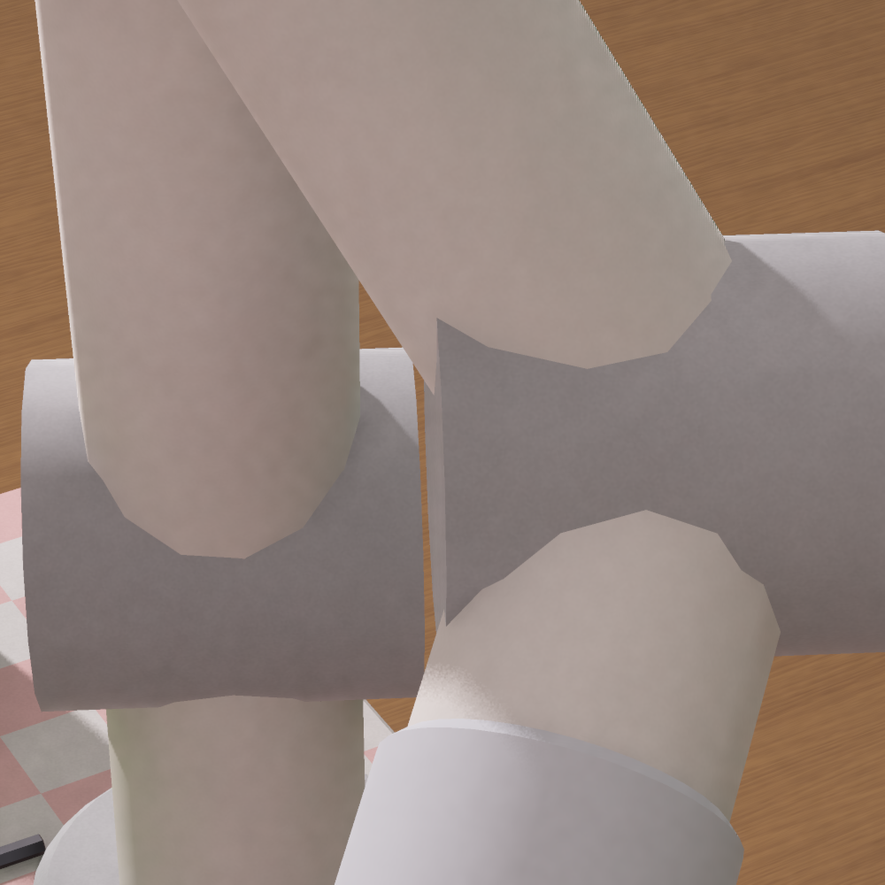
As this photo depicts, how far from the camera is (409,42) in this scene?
56.7 cm

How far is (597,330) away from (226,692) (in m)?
0.186

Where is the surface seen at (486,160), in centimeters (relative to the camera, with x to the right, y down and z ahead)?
(0.8, -4.9, 57.4)

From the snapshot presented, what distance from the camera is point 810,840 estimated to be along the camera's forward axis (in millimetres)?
2175

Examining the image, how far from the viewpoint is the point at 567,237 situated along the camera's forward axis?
22.81 inches

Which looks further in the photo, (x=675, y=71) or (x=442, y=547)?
(x=675, y=71)

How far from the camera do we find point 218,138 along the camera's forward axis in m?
0.618

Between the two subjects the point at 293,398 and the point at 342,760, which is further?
the point at 342,760

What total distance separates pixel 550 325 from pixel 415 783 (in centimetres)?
8.4

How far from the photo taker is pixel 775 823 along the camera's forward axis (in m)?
2.189

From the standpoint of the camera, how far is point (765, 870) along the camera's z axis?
7.056ft

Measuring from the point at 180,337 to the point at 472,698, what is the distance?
11.9 cm

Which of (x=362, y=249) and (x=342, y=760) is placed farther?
(x=342, y=760)

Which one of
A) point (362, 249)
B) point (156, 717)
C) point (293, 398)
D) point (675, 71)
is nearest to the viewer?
point (362, 249)

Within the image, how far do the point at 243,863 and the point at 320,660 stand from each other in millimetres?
68

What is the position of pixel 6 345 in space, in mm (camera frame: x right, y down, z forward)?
(-354, -79, 2679)

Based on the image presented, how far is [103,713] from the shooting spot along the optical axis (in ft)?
3.012

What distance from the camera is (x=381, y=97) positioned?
57.0cm

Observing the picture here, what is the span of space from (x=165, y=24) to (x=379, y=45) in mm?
51

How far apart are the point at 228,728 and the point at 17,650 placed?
21.0 cm

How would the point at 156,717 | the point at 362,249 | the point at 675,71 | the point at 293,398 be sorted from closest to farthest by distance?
the point at 362,249 < the point at 293,398 < the point at 156,717 < the point at 675,71

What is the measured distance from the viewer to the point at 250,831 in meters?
0.763

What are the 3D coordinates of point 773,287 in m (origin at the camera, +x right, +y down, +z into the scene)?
(0.060, -0.028, 0.596)
